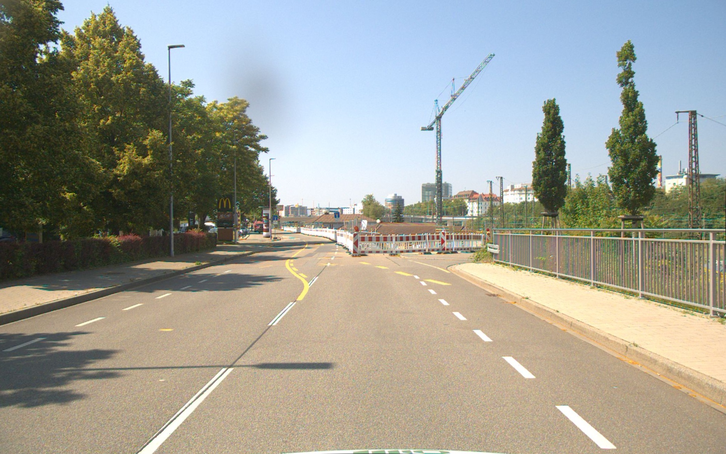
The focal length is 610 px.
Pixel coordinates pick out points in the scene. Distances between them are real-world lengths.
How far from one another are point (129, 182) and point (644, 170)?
2099 centimetres

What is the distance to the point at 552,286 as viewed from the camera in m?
14.3

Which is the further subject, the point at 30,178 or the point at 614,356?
the point at 30,178

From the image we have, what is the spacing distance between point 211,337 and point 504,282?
9130 mm

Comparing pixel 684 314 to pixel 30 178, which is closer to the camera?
pixel 684 314

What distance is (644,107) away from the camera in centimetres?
1668

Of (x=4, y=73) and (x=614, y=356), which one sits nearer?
(x=614, y=356)

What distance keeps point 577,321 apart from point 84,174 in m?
17.8

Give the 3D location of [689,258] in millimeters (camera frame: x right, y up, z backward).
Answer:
(5402, -558, -10278)

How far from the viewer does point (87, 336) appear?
9006mm

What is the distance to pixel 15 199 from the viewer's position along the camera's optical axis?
705 inches

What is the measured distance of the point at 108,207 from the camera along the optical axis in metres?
28.4

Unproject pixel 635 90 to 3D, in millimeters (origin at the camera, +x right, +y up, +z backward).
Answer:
(7368, 3498, -16901)

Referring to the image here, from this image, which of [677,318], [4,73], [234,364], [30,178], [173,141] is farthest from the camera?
[173,141]

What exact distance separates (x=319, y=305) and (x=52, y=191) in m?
11.2

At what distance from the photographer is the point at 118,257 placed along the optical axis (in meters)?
24.0

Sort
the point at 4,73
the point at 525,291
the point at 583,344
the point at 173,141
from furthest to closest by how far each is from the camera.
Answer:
the point at 173,141 → the point at 4,73 → the point at 525,291 → the point at 583,344

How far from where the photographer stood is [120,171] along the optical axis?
87.9 ft

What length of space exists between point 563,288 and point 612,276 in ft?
3.54

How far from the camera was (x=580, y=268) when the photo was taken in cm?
1535

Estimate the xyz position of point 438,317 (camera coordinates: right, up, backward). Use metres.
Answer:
(1.18, -1.53, -10.34)

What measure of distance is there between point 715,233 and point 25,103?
654 inches

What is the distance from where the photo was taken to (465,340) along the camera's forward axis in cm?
840
